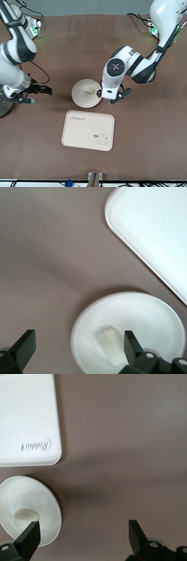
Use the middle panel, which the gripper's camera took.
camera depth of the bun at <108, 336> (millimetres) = 282
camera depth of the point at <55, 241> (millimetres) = 253
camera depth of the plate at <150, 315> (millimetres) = 275
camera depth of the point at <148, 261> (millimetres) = 256
